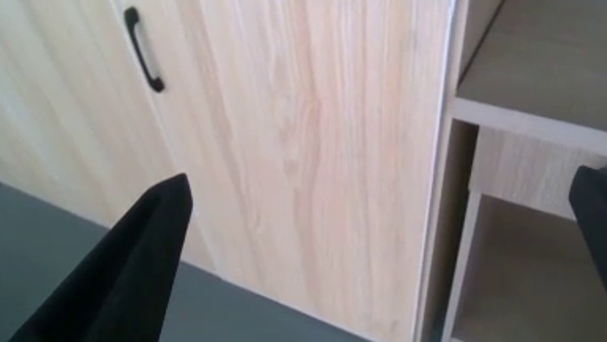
Point to any cupboard doors, then give the depth in inches. -> column 299, row 106, 23.6 in
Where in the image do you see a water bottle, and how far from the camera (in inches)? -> I can't find the water bottle in this picture.
Let me know the depth of point column 11, row 187. (in inches) -> It's 49.8 in away.
